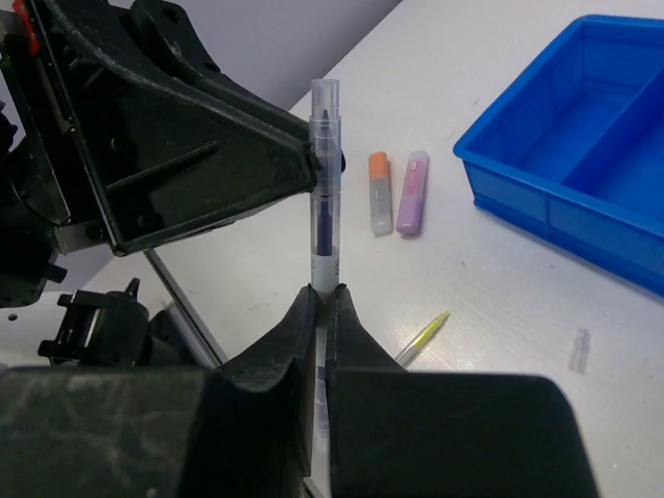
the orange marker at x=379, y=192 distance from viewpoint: 478 millimetres
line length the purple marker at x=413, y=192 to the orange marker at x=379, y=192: 44 millimetres
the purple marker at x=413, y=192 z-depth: 453 millimetres
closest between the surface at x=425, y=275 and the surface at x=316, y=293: the surface at x=316, y=293
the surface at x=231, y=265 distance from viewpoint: 542 millimetres
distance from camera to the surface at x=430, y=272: 407 millimetres
